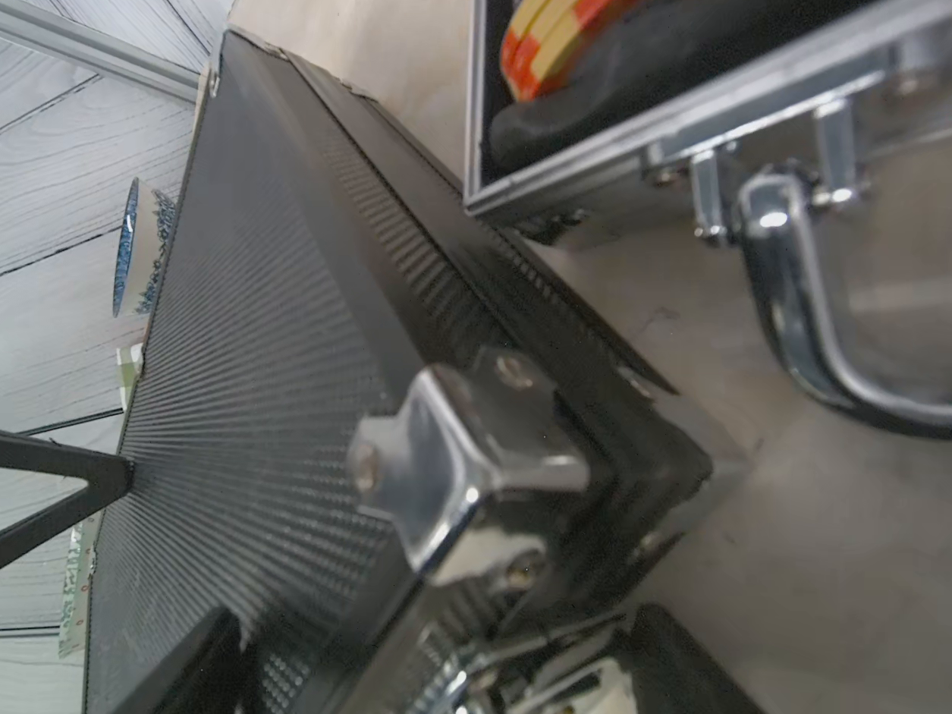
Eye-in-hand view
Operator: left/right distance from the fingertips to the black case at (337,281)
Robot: 1.9 cm to the left
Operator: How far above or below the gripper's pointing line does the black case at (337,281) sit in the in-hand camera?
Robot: 5.3 cm up
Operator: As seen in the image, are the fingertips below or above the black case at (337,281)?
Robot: below
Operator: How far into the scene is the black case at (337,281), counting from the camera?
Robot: ~8.8 cm
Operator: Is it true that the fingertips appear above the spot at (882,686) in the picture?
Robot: yes
